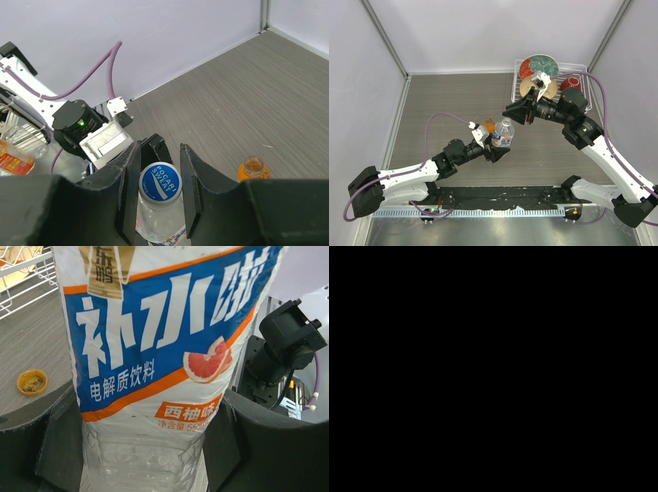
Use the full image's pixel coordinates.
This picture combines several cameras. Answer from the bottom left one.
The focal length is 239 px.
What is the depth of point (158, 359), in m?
0.074
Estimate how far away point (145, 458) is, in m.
0.104
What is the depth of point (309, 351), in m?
0.336
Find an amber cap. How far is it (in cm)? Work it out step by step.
Position in the image: (32, 381)
Endpoints: (17, 383), (47, 383)
Apparent size = 47 - 17 = 30 px
Physical size ≈ 4.1 cm
Distance = focal length * physical size / apparent size = 239 * 4.1 / 30 = 32.7 cm
